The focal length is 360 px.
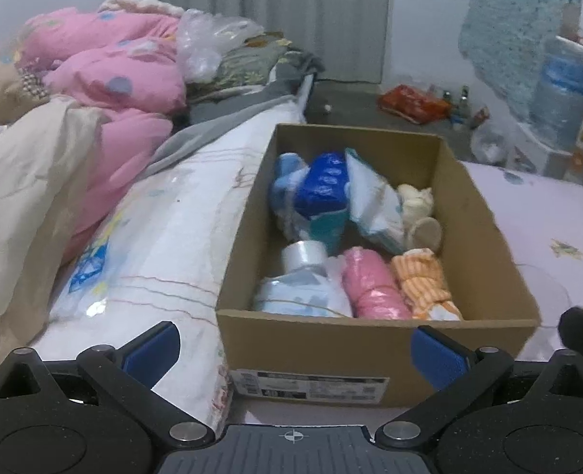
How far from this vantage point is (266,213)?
38.0cm

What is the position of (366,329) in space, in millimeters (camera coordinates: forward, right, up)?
(197, 43, -52)

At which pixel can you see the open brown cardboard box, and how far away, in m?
(372,344), 0.206 m

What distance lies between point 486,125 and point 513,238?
5.026 feet

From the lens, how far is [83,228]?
0.331m

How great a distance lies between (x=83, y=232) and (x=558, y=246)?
2.005 ft

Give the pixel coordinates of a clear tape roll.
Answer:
(304, 255)

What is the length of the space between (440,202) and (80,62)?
26.24 inches

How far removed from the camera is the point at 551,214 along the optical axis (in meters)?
0.482

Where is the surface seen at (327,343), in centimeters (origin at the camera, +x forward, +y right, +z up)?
(20.9, 2.2, -6.3)

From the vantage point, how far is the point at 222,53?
766 millimetres

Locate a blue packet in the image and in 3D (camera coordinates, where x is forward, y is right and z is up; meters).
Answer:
(323, 188), at (0.369, 0.033, 0.050)

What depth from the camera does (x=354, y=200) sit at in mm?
369

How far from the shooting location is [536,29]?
4.064 ft

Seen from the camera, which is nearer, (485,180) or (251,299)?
(251,299)

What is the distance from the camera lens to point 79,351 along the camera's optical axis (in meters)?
0.233

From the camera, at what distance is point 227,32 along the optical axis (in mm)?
750

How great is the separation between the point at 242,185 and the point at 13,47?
86.6 cm

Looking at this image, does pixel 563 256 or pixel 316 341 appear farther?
pixel 563 256

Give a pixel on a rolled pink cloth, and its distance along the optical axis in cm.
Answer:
(372, 286), 31.7 cm

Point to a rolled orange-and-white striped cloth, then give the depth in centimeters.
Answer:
(427, 284), 31.9 centimeters

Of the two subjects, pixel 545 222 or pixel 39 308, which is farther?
pixel 545 222

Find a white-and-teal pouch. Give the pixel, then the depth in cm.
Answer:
(374, 204), 37.8 cm
